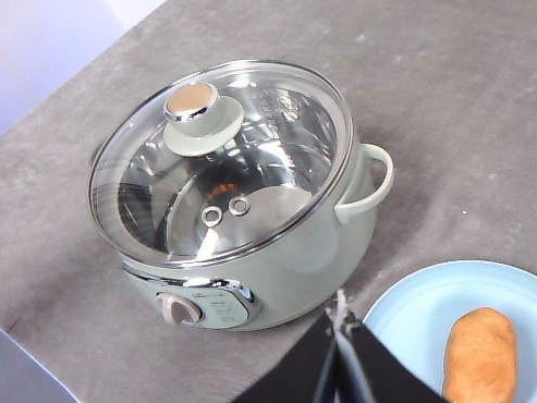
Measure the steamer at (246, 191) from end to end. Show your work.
Actual size ≈ 22.9 cm
Edge pixels: (134, 280), (349, 111)
Size in the image = √((349 − 134)² + (280 − 111)²) = 273 px
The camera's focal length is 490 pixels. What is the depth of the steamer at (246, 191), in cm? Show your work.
Depth = focal length × actual size / size in the image = 490 × 22.9 / 273 = 41.1 cm
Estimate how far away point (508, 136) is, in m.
0.548
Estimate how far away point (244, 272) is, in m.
0.376
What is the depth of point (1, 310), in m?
0.558
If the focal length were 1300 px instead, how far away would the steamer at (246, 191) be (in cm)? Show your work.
Depth = focal length × actual size / size in the image = 1300 × 22.9 / 273 = 109.0 cm
